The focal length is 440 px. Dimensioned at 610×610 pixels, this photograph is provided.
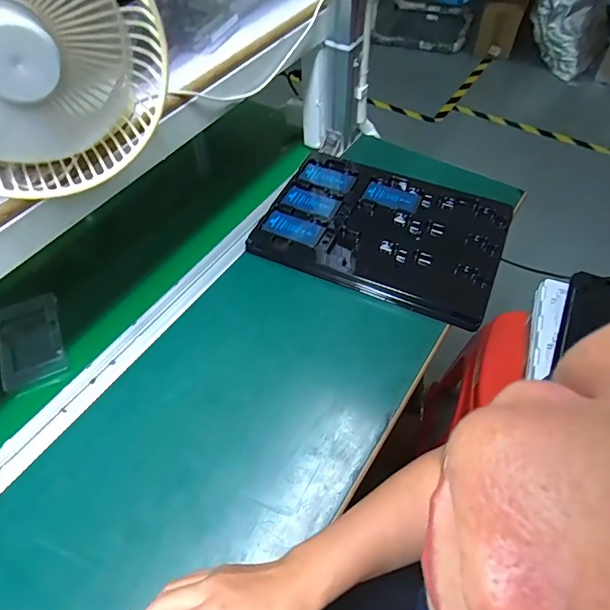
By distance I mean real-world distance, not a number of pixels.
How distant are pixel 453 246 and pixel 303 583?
0.456 metres

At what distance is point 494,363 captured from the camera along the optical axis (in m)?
0.828

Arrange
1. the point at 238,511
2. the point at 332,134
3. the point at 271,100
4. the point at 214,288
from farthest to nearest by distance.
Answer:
the point at 271,100 → the point at 332,134 → the point at 214,288 → the point at 238,511

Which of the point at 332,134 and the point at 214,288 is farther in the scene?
the point at 332,134

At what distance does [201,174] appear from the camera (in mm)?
889

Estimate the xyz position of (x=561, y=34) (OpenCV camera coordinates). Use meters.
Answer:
(1.011, -1.066, 1.751)

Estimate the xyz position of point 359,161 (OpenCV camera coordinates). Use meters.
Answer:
(0.089, -0.235, 0.723)

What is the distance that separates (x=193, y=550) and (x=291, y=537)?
9.5 cm

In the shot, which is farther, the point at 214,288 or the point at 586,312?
the point at 586,312

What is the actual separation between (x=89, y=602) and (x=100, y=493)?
92 mm

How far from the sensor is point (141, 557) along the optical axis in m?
0.410

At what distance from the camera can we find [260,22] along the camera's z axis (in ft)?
2.481

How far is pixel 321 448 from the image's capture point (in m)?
0.471

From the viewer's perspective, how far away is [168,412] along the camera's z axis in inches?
19.10

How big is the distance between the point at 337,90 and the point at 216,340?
0.436 m

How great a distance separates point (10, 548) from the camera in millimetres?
413

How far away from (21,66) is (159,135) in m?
0.184

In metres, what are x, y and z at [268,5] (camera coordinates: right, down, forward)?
(-0.060, -0.485, 0.718)

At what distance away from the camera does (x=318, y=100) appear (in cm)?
71.0

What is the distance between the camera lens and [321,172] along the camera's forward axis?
711 millimetres

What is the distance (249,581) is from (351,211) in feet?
1.622

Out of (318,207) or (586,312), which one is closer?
(318,207)

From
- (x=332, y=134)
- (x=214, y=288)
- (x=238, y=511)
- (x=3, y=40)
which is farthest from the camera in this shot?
(x=332, y=134)
